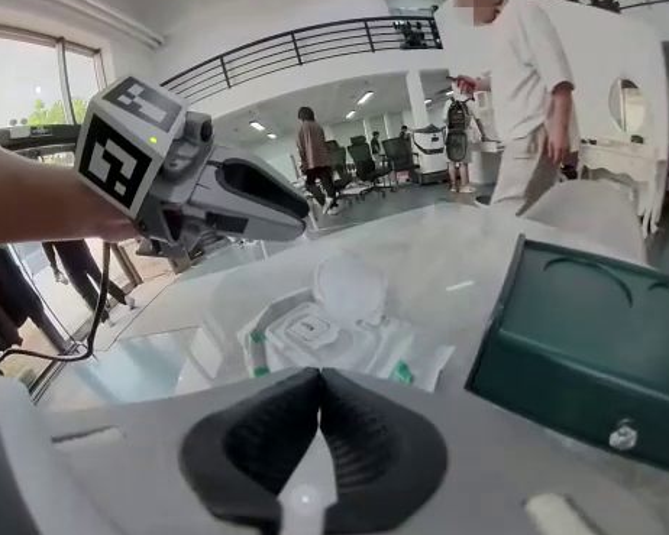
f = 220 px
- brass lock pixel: no brass lock in this image
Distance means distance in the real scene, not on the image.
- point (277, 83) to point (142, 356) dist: 4.94 meters
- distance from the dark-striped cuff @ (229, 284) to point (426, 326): not found
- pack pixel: (319, 339)
